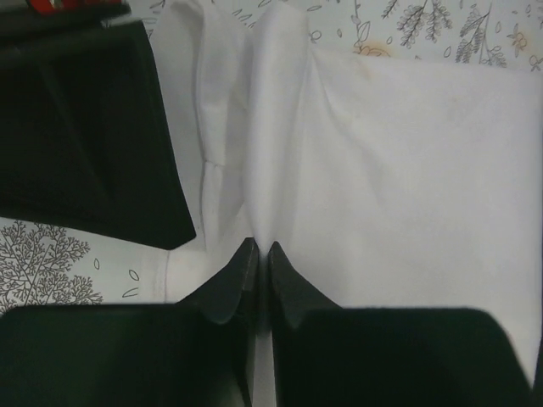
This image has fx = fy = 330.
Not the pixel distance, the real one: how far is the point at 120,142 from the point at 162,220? 0.032 m.
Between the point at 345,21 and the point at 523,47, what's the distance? 0.114 m.
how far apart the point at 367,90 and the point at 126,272 0.164 m.
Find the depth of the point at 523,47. 0.201 m.
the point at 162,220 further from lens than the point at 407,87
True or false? False.
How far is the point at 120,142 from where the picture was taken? 0.095 m.
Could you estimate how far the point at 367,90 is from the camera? 0.186 m.
